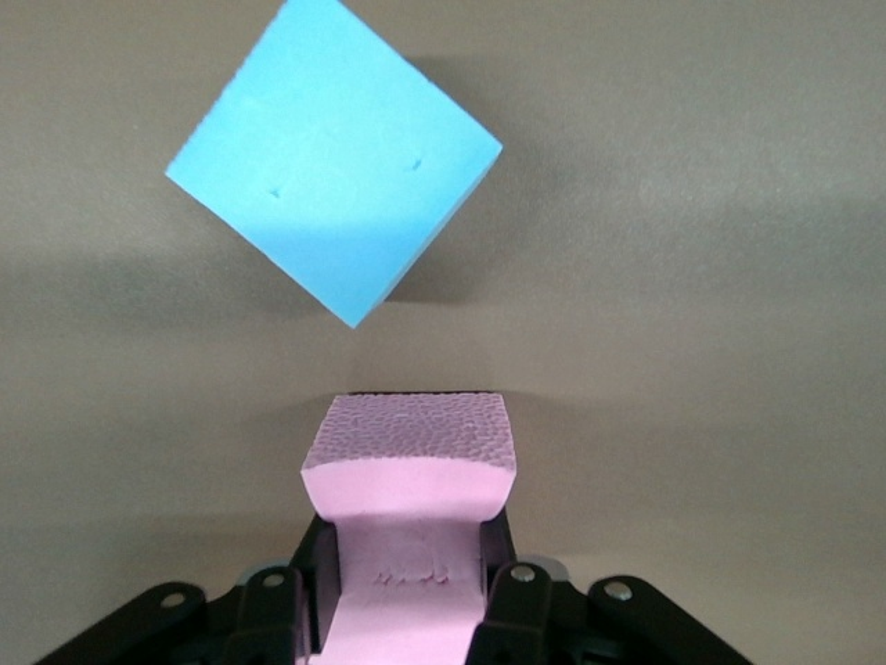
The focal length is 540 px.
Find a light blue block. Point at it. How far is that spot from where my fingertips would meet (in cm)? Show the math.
Where the fingertips would meet: pixel (410, 530), depth: about 16.4 cm
Light blue block: pixel (330, 153), depth: about 13.1 cm
Forward = object depth - fingertip depth = 13.1 - 16.4 = -3.3 cm
Right of the fingertips: about -1.8 cm
Down from the fingertips: about -10.4 cm
Distance = sqrt(forward^2 + right^2 + down^2) = sqrt((-3.3)^2 + (-1.8)^2 + (-10.4)^2) = 11.1 cm
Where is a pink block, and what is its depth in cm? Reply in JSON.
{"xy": [407, 471], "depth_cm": 14.0}
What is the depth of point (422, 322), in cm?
19.8
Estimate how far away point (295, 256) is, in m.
0.14
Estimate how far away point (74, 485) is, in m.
0.21
